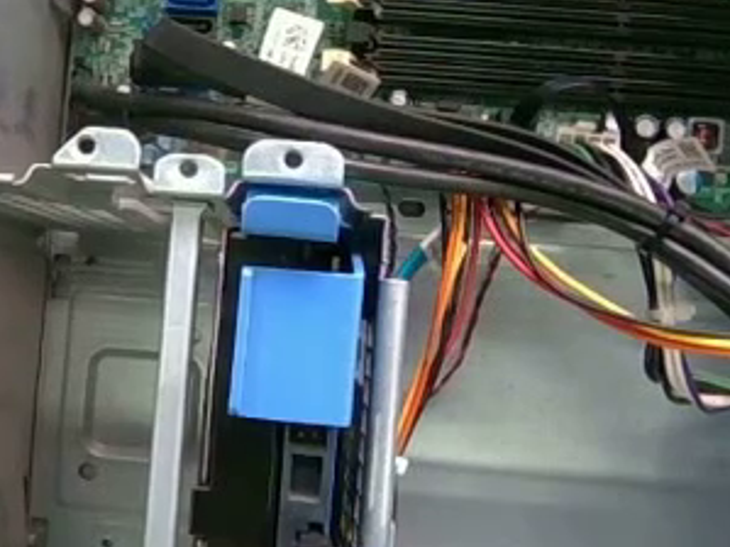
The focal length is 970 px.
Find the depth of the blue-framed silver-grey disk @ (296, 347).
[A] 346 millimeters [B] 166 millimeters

[B] 166 millimeters

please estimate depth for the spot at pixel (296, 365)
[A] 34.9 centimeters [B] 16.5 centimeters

[B] 16.5 centimeters

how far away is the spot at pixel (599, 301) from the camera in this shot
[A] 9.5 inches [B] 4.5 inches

[A] 9.5 inches

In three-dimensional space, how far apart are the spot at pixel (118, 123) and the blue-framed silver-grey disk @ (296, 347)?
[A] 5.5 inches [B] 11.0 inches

[A] 5.5 inches

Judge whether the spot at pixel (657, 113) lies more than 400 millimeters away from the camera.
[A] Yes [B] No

[B] No

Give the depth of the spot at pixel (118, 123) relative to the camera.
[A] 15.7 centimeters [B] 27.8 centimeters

[B] 27.8 centimeters

